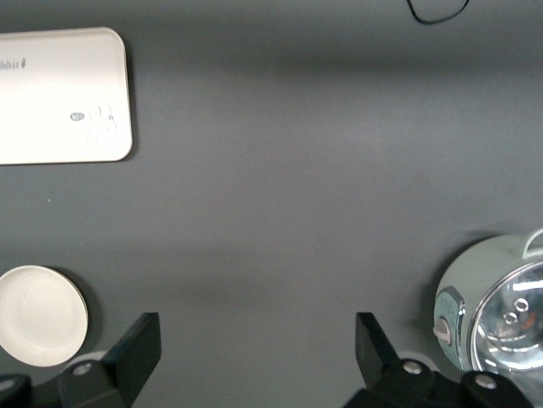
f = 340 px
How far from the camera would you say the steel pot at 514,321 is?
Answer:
Around 16.6 in.
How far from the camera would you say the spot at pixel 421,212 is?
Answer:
Around 22.2 in.
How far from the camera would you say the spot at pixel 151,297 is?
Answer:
Around 24.8 in.
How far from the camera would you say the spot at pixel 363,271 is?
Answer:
Around 23.0 in.
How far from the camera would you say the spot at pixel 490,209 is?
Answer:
Around 21.7 in.
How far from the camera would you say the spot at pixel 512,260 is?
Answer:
Around 17.7 in.
